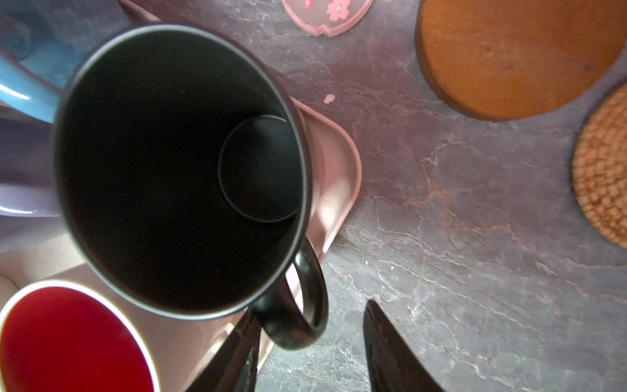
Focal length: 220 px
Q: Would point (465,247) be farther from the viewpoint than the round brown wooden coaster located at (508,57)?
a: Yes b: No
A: a: Yes
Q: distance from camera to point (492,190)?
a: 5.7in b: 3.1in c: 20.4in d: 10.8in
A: a: 5.7in
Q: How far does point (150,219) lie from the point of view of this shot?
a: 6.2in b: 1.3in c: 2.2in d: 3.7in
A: d: 3.7in
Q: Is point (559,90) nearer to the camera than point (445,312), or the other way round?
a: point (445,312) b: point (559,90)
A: b: point (559,90)
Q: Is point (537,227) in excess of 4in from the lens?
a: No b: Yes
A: b: Yes
